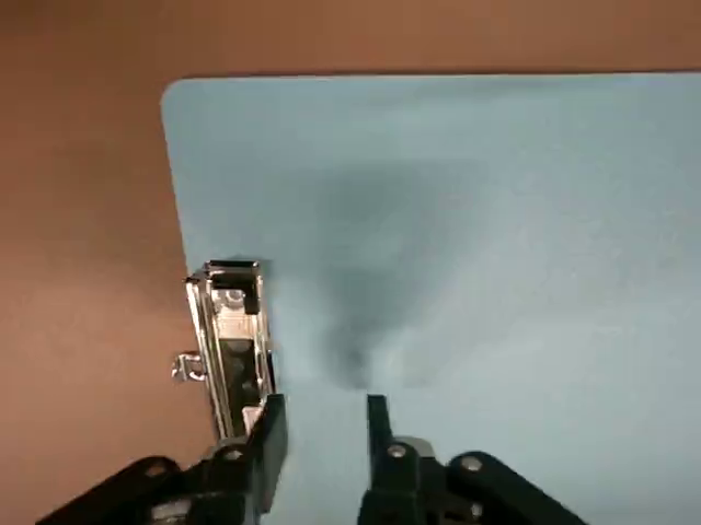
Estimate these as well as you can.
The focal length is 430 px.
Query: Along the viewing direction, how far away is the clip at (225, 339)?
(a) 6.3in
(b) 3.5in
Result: (a) 6.3in
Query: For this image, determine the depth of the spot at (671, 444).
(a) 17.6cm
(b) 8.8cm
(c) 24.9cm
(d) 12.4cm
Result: (a) 17.6cm
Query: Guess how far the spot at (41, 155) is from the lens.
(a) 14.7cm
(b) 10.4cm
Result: (a) 14.7cm
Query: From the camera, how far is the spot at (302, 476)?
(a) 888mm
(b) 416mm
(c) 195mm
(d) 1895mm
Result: (c) 195mm
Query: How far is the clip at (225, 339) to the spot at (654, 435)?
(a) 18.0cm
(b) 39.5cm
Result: (a) 18.0cm
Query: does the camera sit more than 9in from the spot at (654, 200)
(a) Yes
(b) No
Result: (b) No
